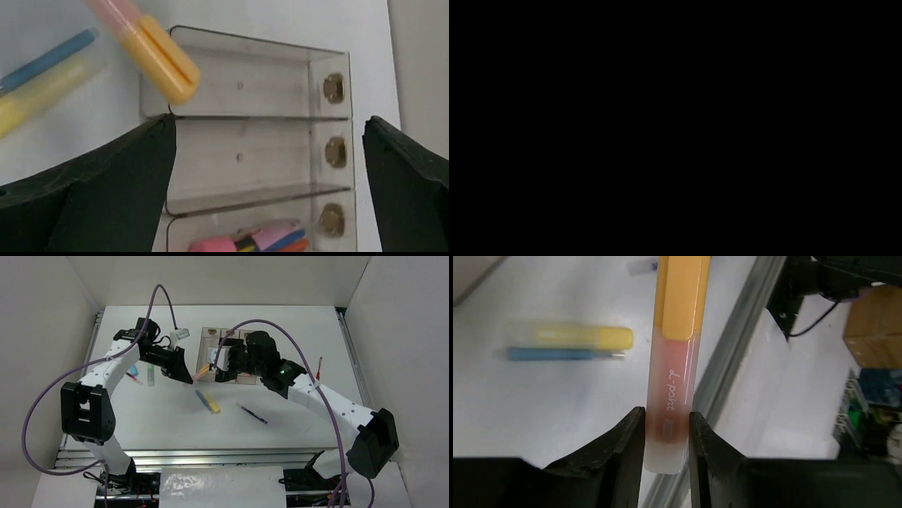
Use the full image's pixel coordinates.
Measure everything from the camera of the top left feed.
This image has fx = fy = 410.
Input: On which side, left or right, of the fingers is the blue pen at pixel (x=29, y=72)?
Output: left
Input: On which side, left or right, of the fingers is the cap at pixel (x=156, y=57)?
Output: left
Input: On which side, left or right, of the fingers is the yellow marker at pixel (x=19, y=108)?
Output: left
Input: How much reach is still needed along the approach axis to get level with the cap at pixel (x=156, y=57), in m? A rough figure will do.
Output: 0.04
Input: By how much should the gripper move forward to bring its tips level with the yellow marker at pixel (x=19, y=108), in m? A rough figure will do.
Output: 0.09
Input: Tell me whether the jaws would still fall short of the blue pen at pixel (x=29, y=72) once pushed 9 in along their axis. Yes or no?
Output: no
